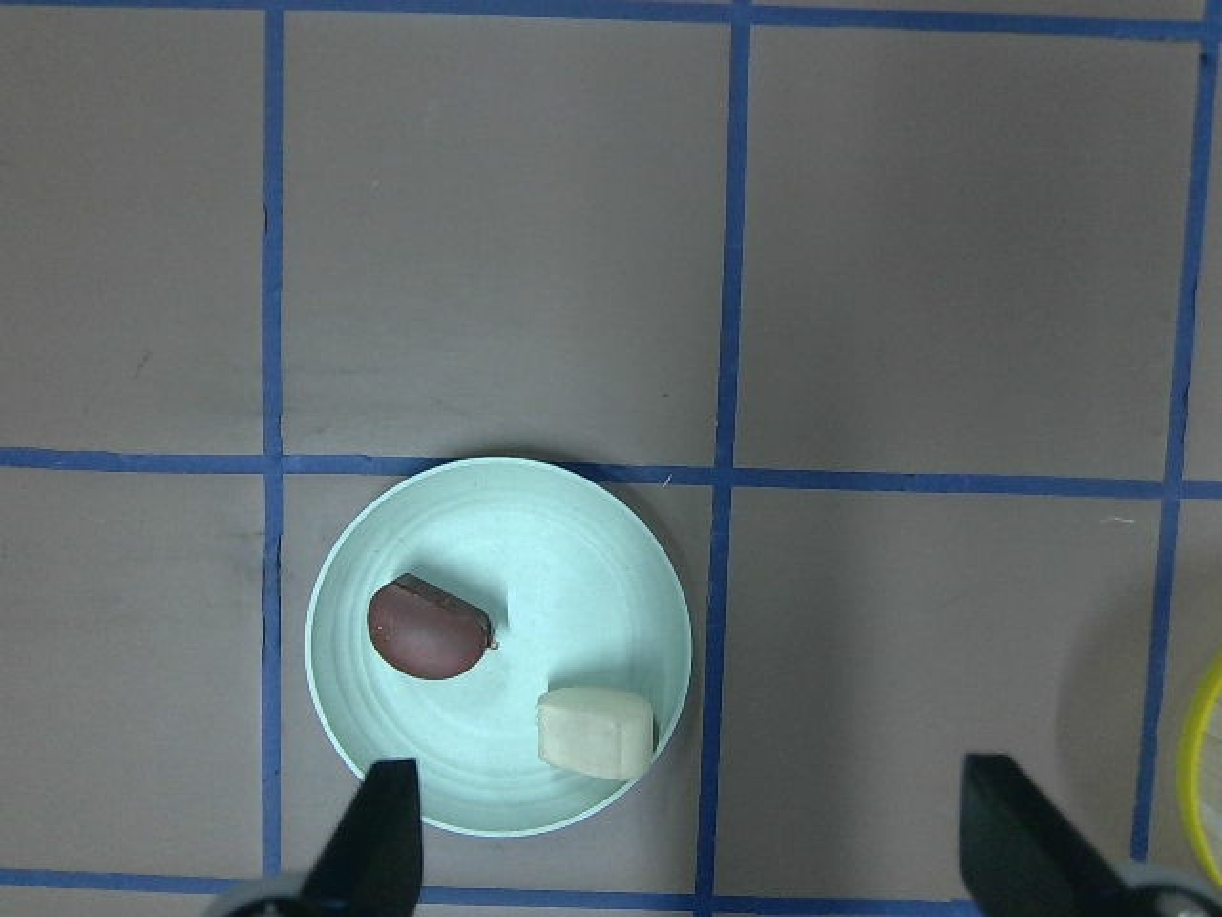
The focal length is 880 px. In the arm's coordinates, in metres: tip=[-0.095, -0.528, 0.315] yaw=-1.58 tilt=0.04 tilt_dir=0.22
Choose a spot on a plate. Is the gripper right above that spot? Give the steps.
Plate: pixel (520, 535)
Spot straight below the gripper: (646, 535)
Error right in the image ≈ -0.068 m
Error up in the image ≈ -0.003 m
Image right, in the arm's axes = (cos(yaw), sin(yaw)) = (cos(-1.58), sin(-1.58)) = (-0.009, -1.000)
Image up, in the arm's axes = (-sin(yaw), cos(yaw)) = (1.000, -0.009)
Move = error right * image right + error up * image up = -0.068 * (-0.009, -1.000) + (-0.003) * (1.000, -0.009) = (-0.002, 0.068) m
Target = tip + move = (-0.095, -0.528) + (-0.002, 0.068) = (-0.097, -0.460) m
Length of the move = sqrt((-0.002)^2 + 0.068^2) = 0.068 m
Lined up (within 0.02 m)? 0.068 >= 0.02, so no
